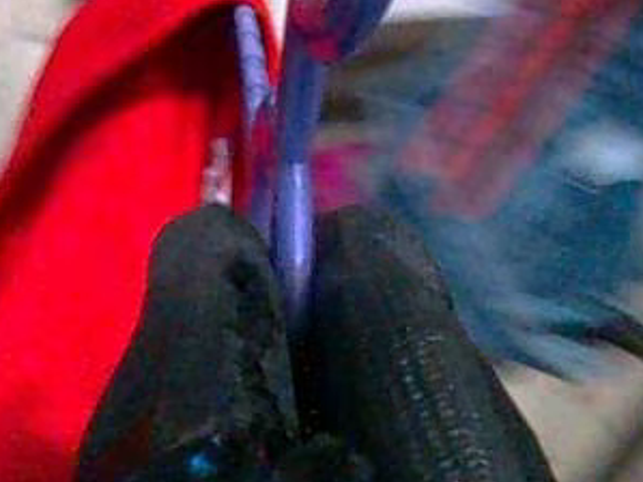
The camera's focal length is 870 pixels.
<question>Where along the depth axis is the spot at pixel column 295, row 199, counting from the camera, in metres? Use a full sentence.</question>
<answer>The range from the camera to the spot at pixel column 295, row 199 is 0.088m.</answer>
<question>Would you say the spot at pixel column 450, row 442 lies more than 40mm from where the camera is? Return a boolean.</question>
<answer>true</answer>
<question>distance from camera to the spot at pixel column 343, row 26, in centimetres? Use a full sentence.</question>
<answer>The spot at pixel column 343, row 26 appears at a camera distance of 7.0cm.</answer>
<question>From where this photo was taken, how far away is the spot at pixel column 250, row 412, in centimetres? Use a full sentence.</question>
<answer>The camera is separated from the spot at pixel column 250, row 412 by 6.4cm.</answer>
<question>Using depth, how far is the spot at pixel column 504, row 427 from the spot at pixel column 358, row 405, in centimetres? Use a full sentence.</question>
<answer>Measured point to point, the spot at pixel column 504, row 427 and the spot at pixel column 358, row 405 are 1.1cm apart.</answer>
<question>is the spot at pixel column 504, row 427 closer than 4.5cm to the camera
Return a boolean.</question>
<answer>false</answer>
